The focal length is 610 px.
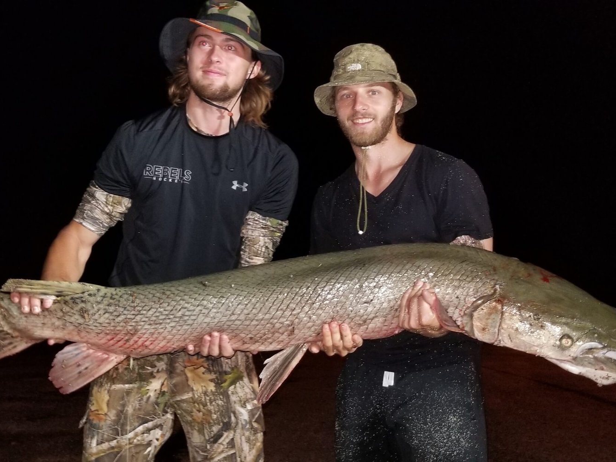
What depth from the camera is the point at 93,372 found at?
3229 millimetres

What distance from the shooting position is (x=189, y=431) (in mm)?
3331

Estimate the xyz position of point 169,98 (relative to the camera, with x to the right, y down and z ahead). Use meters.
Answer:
(-0.93, -0.90, 4.18)

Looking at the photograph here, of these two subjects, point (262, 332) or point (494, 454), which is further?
point (494, 454)

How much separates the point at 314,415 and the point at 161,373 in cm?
439

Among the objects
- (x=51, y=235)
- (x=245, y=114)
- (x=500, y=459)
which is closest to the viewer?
(x=245, y=114)

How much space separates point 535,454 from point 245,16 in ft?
14.7

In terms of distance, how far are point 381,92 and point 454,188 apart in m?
0.73

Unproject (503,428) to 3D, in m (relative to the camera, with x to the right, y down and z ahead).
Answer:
(2.11, 2.14, 6.43)

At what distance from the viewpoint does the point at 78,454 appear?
554cm

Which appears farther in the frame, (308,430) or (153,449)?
(308,430)

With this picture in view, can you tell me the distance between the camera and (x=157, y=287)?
3294 millimetres

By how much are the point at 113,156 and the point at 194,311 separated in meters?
1.05

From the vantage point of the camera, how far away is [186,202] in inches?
138

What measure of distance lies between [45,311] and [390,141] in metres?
2.06

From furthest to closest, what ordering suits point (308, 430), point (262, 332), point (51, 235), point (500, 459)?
point (51, 235)
point (308, 430)
point (500, 459)
point (262, 332)

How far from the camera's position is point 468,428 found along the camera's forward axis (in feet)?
9.66

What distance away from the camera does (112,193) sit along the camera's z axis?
3.65 m

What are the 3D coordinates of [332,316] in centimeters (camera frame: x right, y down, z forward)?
(13, 44, 312)

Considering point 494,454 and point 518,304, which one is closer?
point 518,304

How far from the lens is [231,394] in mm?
3314

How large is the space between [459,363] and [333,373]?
9126mm

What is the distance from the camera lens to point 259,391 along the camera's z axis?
3251 millimetres
